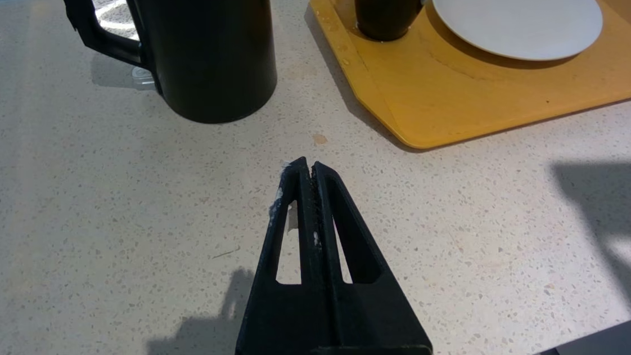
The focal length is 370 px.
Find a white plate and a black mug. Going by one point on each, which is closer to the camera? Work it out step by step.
White plate: pixel (531, 20), depth: about 46.0 cm
Black mug: pixel (201, 18), depth: about 29.3 cm
Comparison: 29.3 < 46.0
Closer to the camera: black mug
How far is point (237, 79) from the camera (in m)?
0.356
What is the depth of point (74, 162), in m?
0.373
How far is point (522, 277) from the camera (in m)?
0.312
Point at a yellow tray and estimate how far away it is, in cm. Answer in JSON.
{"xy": [449, 93], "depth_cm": 41.4}
